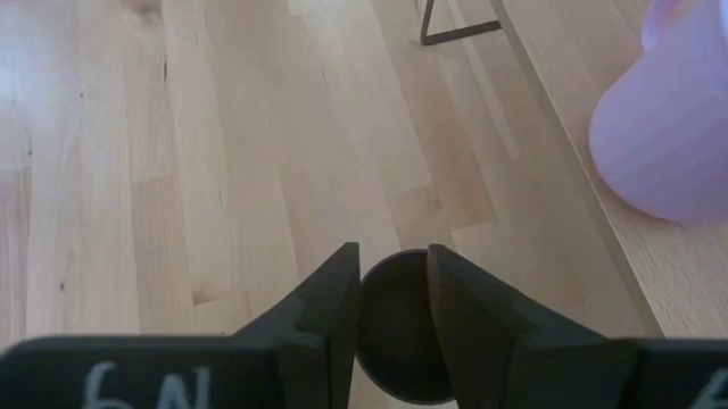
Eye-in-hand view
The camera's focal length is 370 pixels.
<question>If this photo were mirrored left-to-right, would the black cup at (398, 345) appear on the right or left of the lilac handled mug at (658, 132)? Answer in JSON.</question>
<answer>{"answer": "right"}</answer>
<question>If the black cup at (398, 345) were slid straight toward the lilac handled mug at (658, 132), would it move left or right across the image? Answer in JSON.</question>
<answer>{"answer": "right"}</answer>
<question>If objects were handed over in order from the top of the image to the bottom, which of the lilac handled mug at (658, 132) or the black cup at (398, 345) would be handed over first? Answer in JSON.</question>
<answer>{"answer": "the lilac handled mug"}</answer>
<question>If a printer prints this photo starting from its top edge, which of the lilac handled mug at (658, 132) or the black cup at (398, 345) gets printed first? Answer in JSON.</question>
<answer>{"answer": "the lilac handled mug"}</answer>
